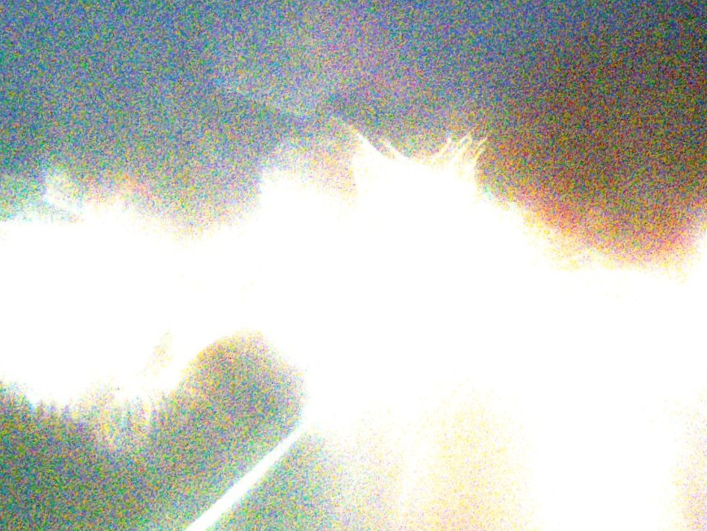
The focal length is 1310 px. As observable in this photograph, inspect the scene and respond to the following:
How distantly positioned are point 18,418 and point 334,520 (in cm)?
989

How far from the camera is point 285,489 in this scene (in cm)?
1070

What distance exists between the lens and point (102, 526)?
9203 millimetres

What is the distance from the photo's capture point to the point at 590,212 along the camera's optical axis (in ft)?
52.9

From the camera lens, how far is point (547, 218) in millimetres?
16141

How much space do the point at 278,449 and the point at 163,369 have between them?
1495 cm

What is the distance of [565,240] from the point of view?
1612cm

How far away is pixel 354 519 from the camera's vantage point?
351 inches

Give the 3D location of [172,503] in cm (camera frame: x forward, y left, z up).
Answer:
(1021, 136, -173)

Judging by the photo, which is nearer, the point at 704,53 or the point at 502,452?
the point at 502,452

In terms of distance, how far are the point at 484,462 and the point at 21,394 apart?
8085mm

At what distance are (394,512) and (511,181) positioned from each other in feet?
23.8

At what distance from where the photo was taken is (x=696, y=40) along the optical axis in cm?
3179

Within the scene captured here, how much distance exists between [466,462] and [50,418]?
6.14 meters

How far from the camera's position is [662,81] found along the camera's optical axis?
32.1m

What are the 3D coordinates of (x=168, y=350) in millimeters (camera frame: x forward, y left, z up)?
(34419, 4704, -2087)

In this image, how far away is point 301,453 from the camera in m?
13.0

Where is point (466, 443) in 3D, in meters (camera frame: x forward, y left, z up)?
(16.15, -1.39, -2.09)

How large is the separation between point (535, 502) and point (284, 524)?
770 centimetres
